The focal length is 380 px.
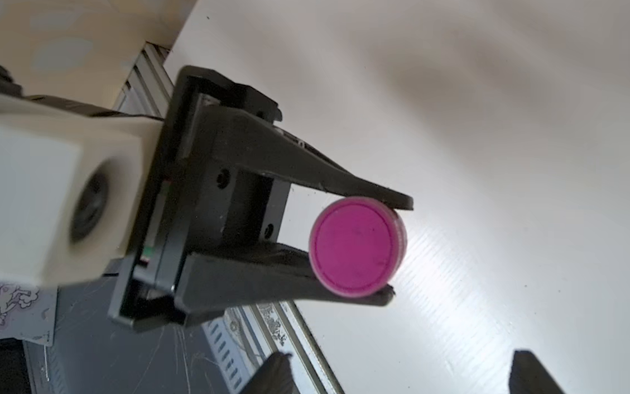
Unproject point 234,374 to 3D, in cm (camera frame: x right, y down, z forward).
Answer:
(-8.1, 17.8, 45.1)

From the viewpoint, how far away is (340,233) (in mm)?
154

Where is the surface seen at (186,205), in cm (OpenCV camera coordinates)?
(-5.0, 0.2, 16.8)

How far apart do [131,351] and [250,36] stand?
42.6 centimetres

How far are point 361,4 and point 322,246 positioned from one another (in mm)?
288

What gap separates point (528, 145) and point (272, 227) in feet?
0.63

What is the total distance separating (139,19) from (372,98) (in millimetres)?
444

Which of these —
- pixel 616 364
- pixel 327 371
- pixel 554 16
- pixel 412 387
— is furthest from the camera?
pixel 327 371

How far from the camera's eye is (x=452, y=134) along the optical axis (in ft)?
0.97

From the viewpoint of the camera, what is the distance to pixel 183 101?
17.7cm

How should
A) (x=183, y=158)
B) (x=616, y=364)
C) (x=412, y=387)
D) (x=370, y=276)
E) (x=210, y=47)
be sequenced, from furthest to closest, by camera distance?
(x=210, y=47) → (x=412, y=387) → (x=616, y=364) → (x=183, y=158) → (x=370, y=276)

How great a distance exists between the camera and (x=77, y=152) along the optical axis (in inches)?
3.99

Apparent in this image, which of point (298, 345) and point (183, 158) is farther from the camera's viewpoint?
point (298, 345)

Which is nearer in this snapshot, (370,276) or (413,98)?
(370,276)

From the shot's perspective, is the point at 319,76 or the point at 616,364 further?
the point at 319,76

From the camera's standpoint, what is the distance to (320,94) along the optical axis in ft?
1.28

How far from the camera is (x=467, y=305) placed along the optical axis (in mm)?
284

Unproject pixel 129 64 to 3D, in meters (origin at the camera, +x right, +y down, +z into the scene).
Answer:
(-0.289, -0.202, 0.662)

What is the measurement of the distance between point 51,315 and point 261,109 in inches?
27.80

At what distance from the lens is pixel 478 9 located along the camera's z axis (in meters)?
0.28

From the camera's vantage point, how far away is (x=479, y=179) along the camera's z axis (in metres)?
0.28

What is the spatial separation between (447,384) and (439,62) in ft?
0.81

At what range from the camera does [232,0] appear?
498mm
